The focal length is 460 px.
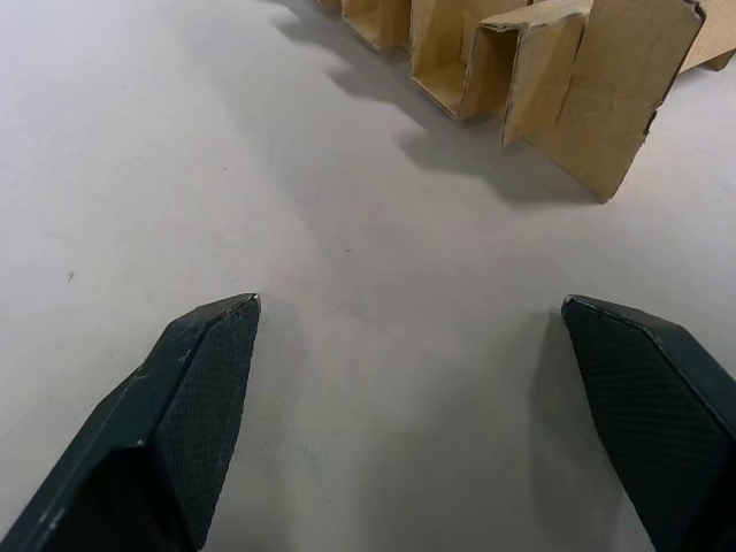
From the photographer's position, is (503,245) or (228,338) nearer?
(228,338)

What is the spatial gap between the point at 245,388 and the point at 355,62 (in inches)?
5.26

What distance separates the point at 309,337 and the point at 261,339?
11 millimetres

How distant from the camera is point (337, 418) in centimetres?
9.2

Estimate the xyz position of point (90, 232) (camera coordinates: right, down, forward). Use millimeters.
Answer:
(-77, -12, 123)

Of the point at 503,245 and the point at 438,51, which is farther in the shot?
the point at 438,51

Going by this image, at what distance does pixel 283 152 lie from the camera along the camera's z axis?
14.1cm

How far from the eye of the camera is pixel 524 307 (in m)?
0.106

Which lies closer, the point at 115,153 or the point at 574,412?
the point at 574,412

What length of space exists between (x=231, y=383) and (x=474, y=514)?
4.9cm

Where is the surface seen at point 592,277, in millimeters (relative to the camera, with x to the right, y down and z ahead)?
(54, 0, 111)

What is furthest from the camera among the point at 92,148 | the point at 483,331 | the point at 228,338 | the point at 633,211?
the point at 92,148

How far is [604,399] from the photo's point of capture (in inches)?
3.14

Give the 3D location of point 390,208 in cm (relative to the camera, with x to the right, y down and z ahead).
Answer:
(0.5, -1.9, 12.5)

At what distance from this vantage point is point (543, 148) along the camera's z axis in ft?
0.449

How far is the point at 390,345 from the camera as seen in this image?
10.1cm

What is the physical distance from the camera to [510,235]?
0.119m

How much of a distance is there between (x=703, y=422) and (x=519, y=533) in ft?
0.120

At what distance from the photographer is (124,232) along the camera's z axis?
12.3 cm

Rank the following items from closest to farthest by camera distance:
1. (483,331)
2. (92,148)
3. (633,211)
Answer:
(483,331), (633,211), (92,148)

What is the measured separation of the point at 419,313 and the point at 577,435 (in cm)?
4.1

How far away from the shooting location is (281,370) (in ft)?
0.321

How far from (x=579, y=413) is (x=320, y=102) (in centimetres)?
12.6
